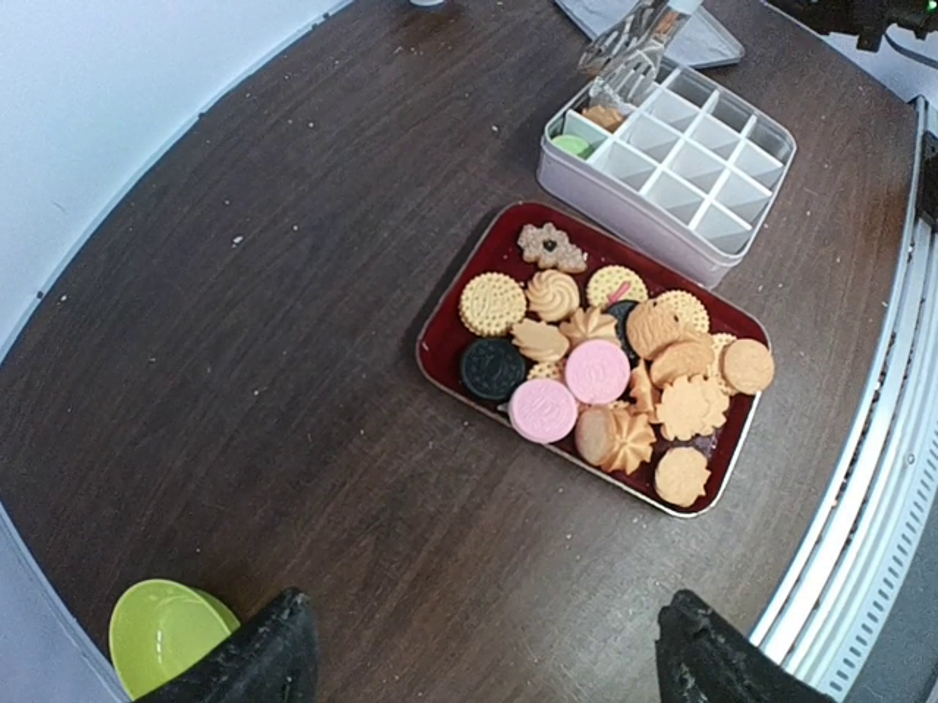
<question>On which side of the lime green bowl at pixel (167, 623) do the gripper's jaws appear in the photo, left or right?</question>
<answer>Right</answer>
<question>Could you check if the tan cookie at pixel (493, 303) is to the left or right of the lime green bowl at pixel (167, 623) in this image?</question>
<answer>Right</answer>
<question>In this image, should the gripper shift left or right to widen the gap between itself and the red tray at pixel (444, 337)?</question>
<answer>Right</answer>
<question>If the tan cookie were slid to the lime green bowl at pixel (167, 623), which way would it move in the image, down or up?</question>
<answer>Down</answer>
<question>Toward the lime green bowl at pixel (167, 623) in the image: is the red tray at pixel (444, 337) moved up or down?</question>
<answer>Down</answer>
